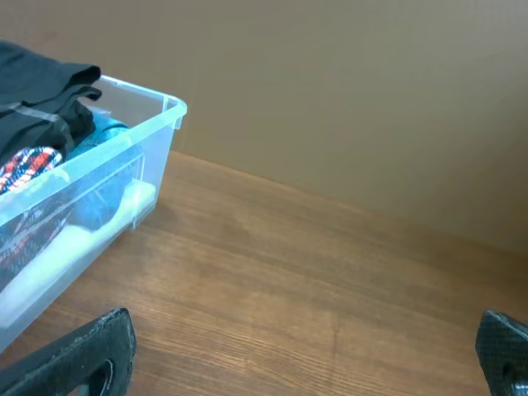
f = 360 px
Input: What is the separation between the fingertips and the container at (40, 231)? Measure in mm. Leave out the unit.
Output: 237
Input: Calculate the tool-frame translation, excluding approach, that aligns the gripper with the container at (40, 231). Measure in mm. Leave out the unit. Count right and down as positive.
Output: [-188, 50]
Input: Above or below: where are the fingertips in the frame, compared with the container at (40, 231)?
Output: below
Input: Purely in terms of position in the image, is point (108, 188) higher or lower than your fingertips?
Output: higher
